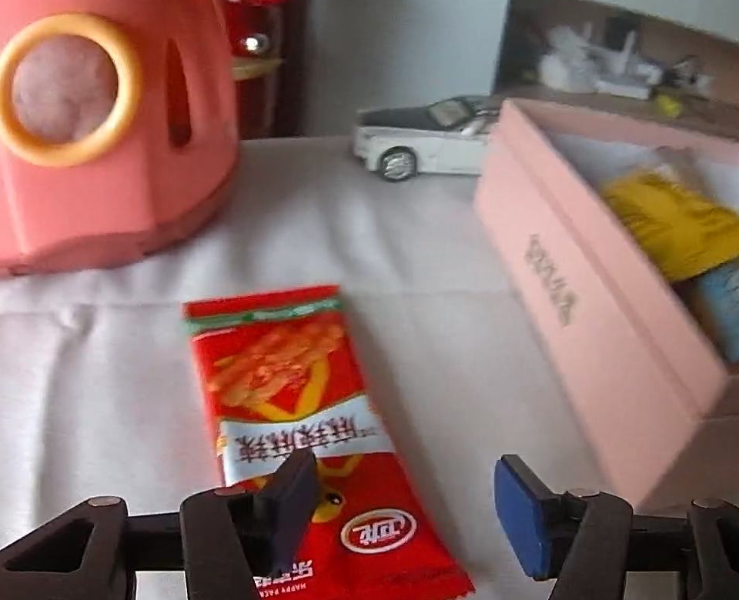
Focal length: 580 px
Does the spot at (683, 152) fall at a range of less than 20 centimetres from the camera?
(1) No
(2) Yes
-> (1)
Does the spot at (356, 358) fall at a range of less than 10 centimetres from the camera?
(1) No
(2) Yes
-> (1)
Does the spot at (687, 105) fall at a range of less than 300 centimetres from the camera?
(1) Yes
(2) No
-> (1)
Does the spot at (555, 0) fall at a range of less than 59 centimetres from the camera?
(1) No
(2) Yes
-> (1)
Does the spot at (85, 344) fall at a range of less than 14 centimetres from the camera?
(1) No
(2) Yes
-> (1)
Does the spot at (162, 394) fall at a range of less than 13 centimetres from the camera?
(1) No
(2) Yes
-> (1)
